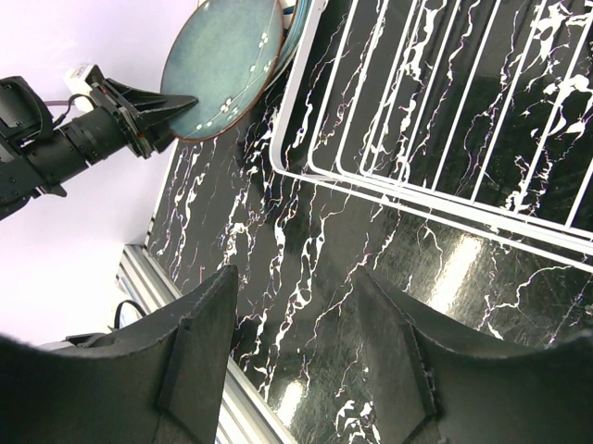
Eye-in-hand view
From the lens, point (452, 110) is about 30 cm away.
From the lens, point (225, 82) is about 45 cm away.
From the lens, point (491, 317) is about 26 cm away.
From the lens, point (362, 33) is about 37 cm away.
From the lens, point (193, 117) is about 46 cm away.
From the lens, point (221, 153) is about 53 cm away.
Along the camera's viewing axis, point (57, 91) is 57 cm out.
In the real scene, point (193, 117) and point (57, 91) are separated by 28 cm, point to point.
